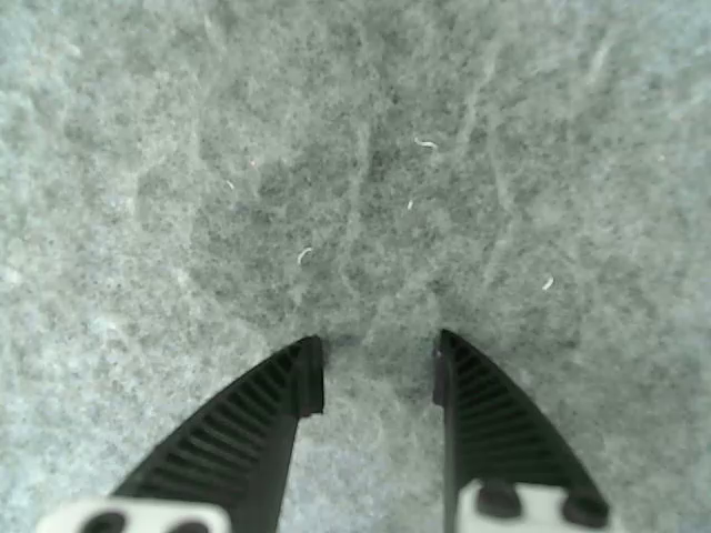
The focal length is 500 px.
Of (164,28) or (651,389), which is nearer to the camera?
(164,28)

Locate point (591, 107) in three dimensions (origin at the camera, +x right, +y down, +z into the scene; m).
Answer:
(0.049, -0.033, 0.103)

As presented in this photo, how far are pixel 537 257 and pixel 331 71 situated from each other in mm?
60

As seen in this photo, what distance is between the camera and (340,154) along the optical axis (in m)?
0.107

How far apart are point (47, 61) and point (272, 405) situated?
0.274ft

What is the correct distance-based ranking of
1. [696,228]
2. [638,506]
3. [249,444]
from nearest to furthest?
[249,444], [696,228], [638,506]

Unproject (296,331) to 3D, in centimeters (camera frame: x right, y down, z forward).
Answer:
(-1.4, 1.5, 11.8)

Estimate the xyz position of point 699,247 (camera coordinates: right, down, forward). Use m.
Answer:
(0.076, -0.005, 0.110)

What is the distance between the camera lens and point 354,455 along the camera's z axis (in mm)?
127

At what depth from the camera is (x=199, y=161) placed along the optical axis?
0.353 feet

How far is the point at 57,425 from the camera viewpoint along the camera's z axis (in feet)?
0.415

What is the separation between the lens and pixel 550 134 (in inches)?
4.11

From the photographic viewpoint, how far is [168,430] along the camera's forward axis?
0.416 feet

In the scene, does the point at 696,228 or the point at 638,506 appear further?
the point at 638,506

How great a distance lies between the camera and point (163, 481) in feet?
0.262

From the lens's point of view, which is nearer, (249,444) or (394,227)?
(249,444)

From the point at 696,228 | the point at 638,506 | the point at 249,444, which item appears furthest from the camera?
the point at 638,506

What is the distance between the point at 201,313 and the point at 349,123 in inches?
2.17

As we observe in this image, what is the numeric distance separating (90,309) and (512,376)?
0.331ft

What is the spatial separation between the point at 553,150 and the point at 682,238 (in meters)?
0.035

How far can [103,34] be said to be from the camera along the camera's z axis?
3.97 inches

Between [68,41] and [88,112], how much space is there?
0.046 ft

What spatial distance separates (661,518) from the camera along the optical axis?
131 millimetres
